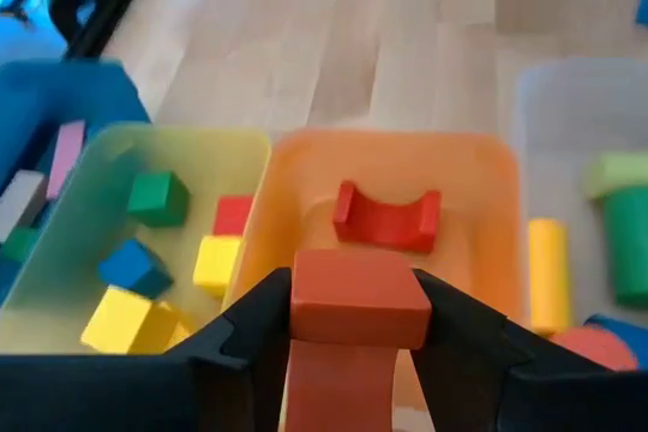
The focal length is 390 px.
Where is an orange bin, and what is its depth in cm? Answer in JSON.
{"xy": [491, 192], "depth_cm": 21.9}
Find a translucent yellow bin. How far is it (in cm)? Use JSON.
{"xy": [125, 144], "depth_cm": 26.5}
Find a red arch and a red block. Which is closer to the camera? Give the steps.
Red arch: pixel (387, 219), depth ~ 24.6 cm
Red block: pixel (359, 300), depth ~ 8.1 cm
Compare the depths: 8.1 < 24.6
Answer: red block
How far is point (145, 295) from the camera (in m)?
0.254
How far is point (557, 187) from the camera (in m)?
0.247
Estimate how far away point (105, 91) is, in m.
0.312
